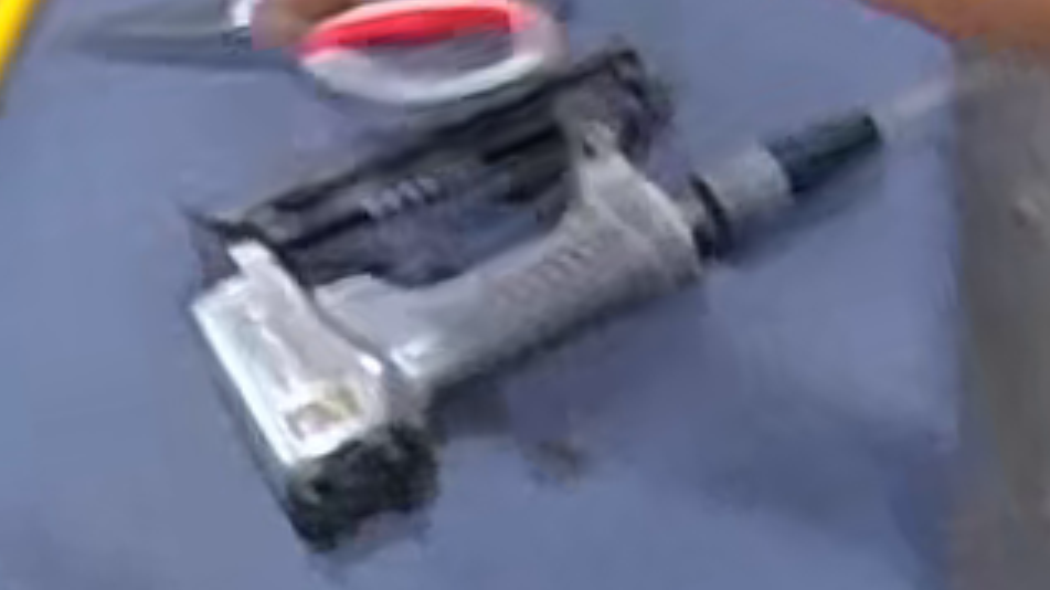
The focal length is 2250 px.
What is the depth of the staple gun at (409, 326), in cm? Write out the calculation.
Edges: (232, 410), (877, 113)
Real size ≈ 25.3 cm
Size in the image = √((877 - 232)² + (410 - 113)²) = 710 px
Depth = focal length × real size / size in the image = 2250 × 25.3 / 710 = 80.2 cm
